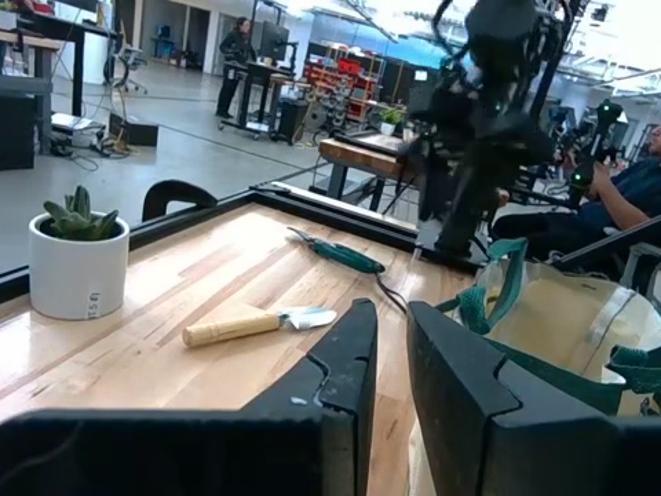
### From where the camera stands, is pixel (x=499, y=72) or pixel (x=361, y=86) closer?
Pixel (x=499, y=72).

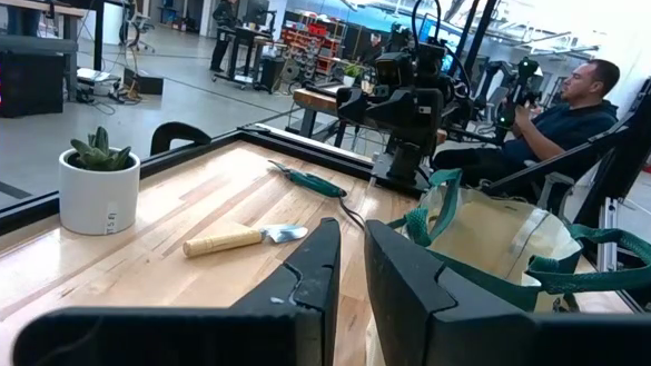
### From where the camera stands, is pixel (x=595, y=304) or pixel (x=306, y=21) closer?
Pixel (x=595, y=304).

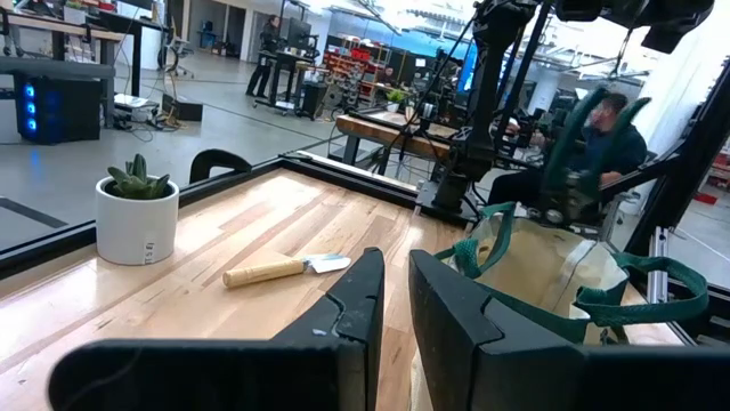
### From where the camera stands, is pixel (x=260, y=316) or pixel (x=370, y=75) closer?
Pixel (x=260, y=316).

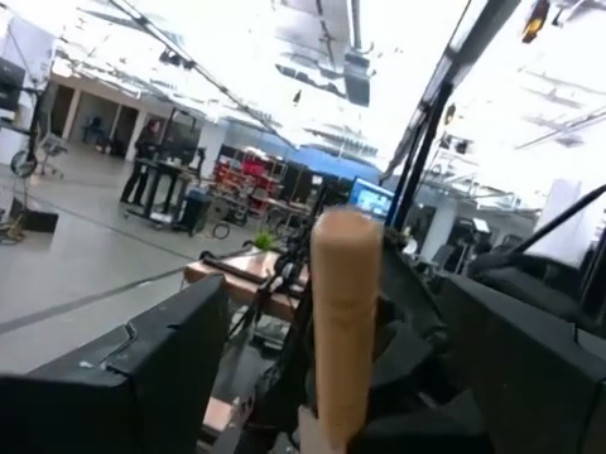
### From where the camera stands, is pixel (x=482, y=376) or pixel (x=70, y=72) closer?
Pixel (x=482, y=376).

